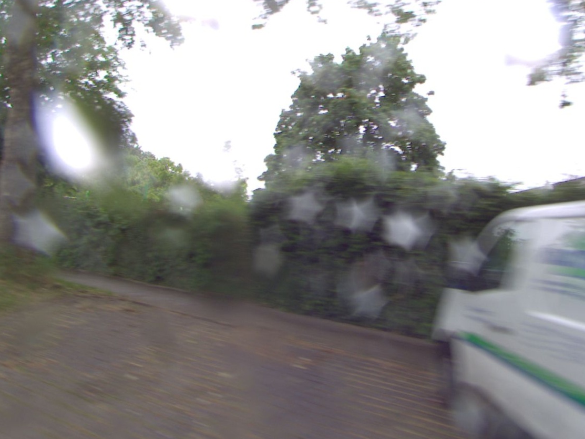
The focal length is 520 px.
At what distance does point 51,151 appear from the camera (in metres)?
19.9

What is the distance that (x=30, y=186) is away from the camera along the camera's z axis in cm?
936

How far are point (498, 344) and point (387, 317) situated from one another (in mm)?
5230

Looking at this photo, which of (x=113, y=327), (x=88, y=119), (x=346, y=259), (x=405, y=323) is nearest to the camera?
(x=113, y=327)

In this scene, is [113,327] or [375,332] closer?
[113,327]

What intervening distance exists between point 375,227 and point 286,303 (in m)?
2.36

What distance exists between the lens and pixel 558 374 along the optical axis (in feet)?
9.66

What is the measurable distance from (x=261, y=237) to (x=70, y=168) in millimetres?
11671

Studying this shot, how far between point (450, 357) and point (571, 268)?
7.89 ft

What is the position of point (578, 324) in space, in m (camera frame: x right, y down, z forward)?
(1.63, 0.57, 2.82)

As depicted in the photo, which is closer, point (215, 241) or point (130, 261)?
point (215, 241)

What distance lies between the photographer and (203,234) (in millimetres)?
11884

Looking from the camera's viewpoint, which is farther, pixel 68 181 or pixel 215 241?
pixel 68 181

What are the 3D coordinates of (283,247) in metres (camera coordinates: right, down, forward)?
(-0.17, 0.54, 10.33)

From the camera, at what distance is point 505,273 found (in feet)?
12.2

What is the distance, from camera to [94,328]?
282 inches

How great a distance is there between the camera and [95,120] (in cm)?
1766

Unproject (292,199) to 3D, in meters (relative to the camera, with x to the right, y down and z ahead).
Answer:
(0.02, -0.37, 10.29)

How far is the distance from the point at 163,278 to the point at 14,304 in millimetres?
4538

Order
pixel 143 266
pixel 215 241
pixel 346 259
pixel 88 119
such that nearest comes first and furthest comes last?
pixel 346 259
pixel 215 241
pixel 143 266
pixel 88 119

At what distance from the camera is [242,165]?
3020cm

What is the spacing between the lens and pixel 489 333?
4048 mm

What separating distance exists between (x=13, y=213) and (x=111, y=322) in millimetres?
3004
